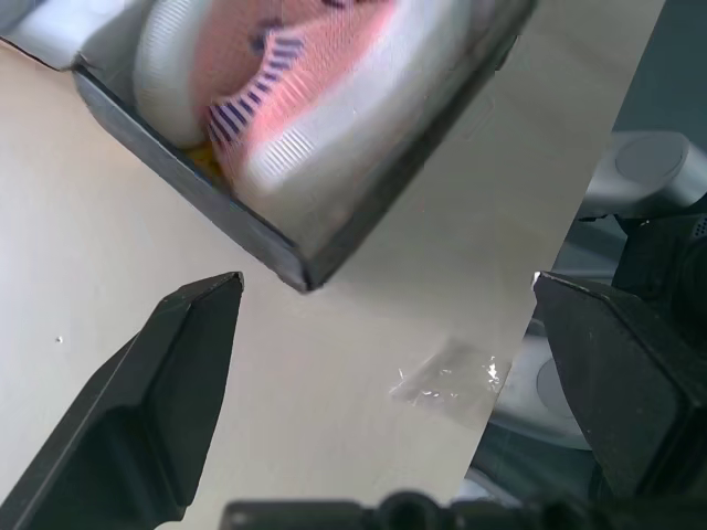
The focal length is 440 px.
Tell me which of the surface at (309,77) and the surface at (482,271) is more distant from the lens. The surface at (482,271)
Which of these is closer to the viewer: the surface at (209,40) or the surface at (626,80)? The surface at (209,40)
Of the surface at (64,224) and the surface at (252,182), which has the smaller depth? The surface at (252,182)
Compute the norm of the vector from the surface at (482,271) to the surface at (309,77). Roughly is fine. 0.15 meters
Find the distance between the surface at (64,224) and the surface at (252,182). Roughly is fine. 0.13 meters
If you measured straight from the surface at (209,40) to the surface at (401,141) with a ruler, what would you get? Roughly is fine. 0.09 meters
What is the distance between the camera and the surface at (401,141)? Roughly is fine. 0.18 meters
